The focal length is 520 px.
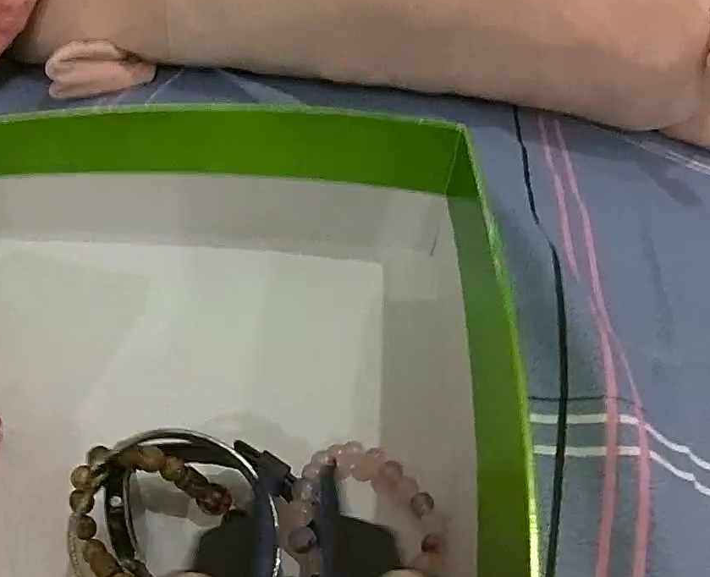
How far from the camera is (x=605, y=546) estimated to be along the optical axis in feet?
0.520

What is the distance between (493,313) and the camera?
0.478 ft

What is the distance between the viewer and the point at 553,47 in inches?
12.29

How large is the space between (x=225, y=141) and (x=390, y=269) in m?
0.094

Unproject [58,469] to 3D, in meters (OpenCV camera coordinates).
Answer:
(-0.108, 0.064, 0.160)

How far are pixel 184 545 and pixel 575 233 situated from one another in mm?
257

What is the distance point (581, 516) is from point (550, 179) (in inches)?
8.77

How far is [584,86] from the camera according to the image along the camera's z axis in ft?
1.097

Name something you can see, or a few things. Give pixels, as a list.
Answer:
- wooden bead bracelet (91,520)
- silver bangle (189,444)
- pink bead bracelet (392,469)

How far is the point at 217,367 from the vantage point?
0.198m

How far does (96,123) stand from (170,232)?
0.066m

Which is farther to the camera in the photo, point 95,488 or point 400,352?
point 400,352

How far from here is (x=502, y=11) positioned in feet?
0.990

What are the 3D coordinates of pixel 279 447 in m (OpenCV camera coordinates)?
(-0.026, 0.056, 0.177)

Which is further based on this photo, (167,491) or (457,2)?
(457,2)

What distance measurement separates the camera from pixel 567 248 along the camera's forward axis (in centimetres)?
27.3

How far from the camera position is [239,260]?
0.239 metres

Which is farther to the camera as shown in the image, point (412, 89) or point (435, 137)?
point (412, 89)
